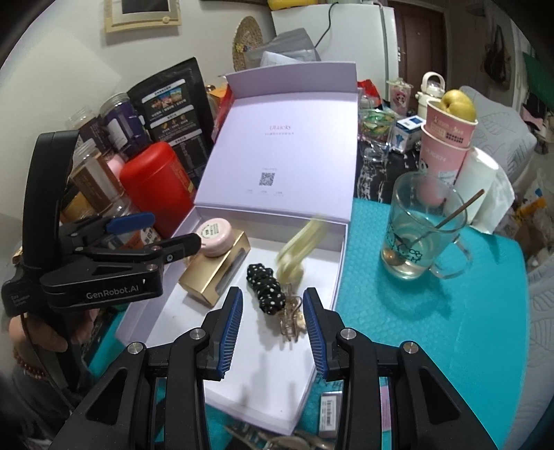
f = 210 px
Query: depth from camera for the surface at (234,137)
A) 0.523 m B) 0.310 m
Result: B
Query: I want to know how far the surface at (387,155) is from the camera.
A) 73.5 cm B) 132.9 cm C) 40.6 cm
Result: C
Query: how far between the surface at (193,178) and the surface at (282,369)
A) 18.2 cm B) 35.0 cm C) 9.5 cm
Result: B
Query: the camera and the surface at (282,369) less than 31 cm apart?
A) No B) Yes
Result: B
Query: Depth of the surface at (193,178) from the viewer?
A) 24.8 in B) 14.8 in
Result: B
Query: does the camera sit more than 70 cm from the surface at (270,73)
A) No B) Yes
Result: A
